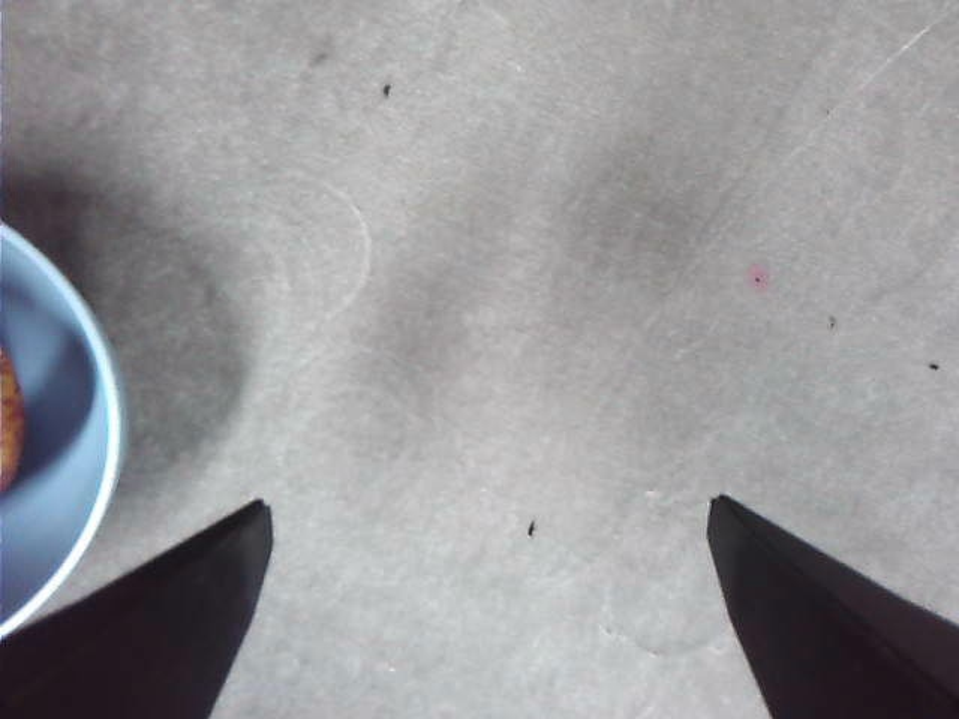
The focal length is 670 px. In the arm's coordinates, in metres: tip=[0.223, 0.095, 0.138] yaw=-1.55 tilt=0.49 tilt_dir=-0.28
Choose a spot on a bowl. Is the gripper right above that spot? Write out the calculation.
Bowl: at (66, 448)
Going straight down, the gripper lands at: (438, 470)
Error right in the picture: about -0.115 m
Error up in the picture: about 0.007 m
Picture right, in the arm's axes = (cos(yaw), sin(yaw)) = (cos(-1.55), sin(-1.55)) = (0.021, -1.000)
Picture up, in the arm's axes = (-sin(yaw), cos(yaw)) = (1.000, 0.021)
Move = error right * picture right + error up * picture up = -0.115 * (0.021, -1.000) + 0.007 * (1.000, 0.021) = (0.005, 0.115) m
Target = tip + move = (0.223, 0.095) + (0.005, 0.115) = (0.228, 0.210) m
Length of the move = sqrt(0.005^2 + 0.115^2) = 0.115 m
Lined up (within 0.02 m)? 0.115 >= 0.02, so no
